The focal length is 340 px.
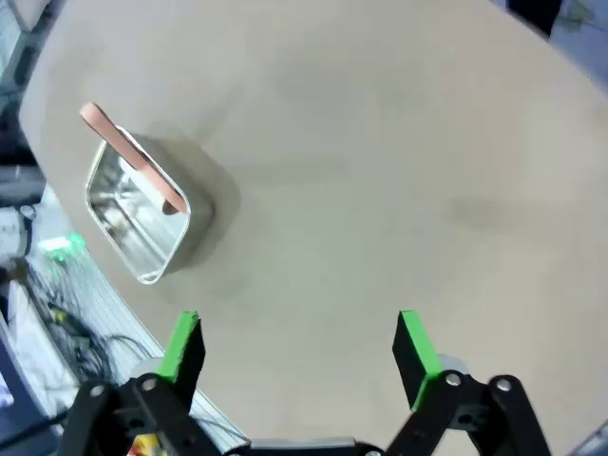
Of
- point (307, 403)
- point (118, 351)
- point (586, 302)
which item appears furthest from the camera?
point (118, 351)

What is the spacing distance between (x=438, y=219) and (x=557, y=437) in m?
0.29

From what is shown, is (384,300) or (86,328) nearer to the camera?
(384,300)

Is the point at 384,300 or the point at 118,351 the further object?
the point at 118,351

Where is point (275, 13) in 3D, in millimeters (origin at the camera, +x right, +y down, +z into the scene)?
(-34, -256, 342)

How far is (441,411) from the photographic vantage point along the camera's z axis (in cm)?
8.0

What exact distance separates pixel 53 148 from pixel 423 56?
65.0 cm

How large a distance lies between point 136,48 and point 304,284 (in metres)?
0.43

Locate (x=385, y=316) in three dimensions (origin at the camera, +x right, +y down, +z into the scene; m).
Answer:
(0.080, 0.081, 0.328)

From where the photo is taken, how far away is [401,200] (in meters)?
0.31

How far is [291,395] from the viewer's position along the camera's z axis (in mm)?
375

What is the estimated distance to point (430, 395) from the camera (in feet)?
0.28

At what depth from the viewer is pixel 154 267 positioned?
1.334ft

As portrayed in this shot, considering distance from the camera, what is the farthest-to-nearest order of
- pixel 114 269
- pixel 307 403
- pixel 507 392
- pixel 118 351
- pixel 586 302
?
pixel 118 351, pixel 114 269, pixel 307 403, pixel 586 302, pixel 507 392

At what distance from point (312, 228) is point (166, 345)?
278 millimetres

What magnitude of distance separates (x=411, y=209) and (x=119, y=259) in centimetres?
41.7

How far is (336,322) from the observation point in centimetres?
34.8

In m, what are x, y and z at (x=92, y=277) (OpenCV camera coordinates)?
(-0.516, 0.105, 0.724)

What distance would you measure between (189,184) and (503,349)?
379 mm

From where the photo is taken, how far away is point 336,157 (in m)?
0.33

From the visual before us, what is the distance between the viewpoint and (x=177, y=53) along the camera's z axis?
398mm

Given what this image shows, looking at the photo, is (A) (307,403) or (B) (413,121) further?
(A) (307,403)

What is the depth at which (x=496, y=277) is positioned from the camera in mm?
284
